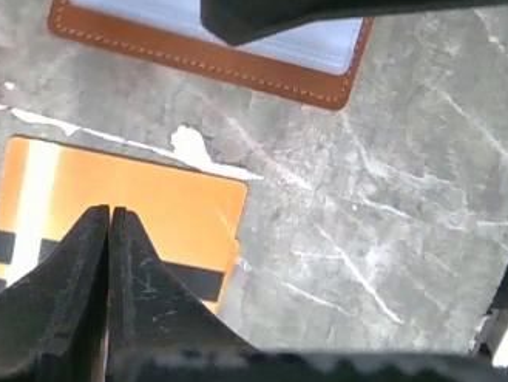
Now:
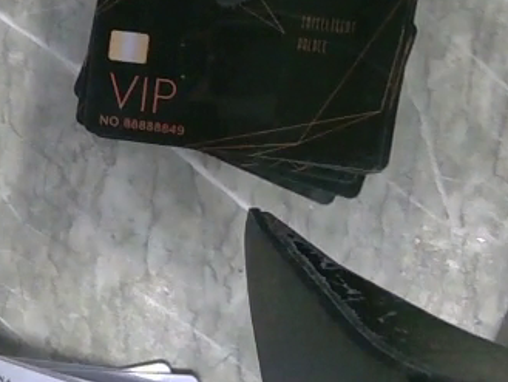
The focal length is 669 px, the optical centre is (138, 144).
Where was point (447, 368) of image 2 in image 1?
on the gripper
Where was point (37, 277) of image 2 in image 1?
out of view
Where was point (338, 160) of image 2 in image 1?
out of view
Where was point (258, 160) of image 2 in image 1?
out of view
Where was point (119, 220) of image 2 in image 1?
out of view
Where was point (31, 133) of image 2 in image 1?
out of view
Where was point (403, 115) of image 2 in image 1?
out of view
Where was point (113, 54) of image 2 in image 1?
out of view
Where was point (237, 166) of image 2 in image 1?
out of view
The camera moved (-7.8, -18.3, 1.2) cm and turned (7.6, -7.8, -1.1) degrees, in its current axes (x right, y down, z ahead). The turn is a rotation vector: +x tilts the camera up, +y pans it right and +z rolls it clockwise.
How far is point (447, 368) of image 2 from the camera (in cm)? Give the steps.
In image 1: it moves with the camera, so can't triangulate
Depth ≈ 6.5 cm
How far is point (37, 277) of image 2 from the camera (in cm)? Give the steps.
In image 1: out of view, so can't triangulate
Depth ≈ 21.4 cm
